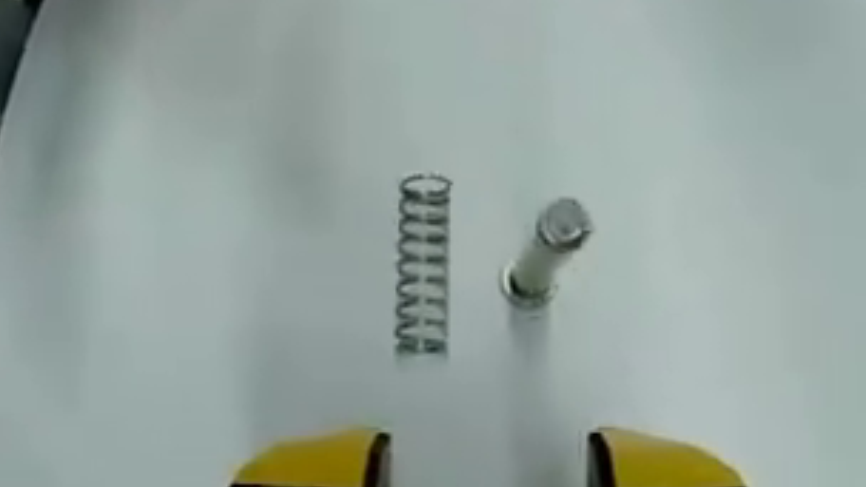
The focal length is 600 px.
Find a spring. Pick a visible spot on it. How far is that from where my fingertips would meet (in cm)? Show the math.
Where the fingertips would meet: at (486, 450), depth ≈ 12.5 cm
Spring: at (423, 269), depth ≈ 17.9 cm
Ahead = object depth - fingertip depth = 17.9 - 12.5 = 5.4 cm
Right of the fingertips ≈ -1.8 cm
Down from the fingertips ≈ -3.3 cm
Total distance = sqrt(ahead^2 + right^2 + down^2) = sqrt(5.4^2 + (-1.8)^2 + (-3.3)^2) = 6.6 cm
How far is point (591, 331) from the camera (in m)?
0.174
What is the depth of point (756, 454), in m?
0.160
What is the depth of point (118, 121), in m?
0.194
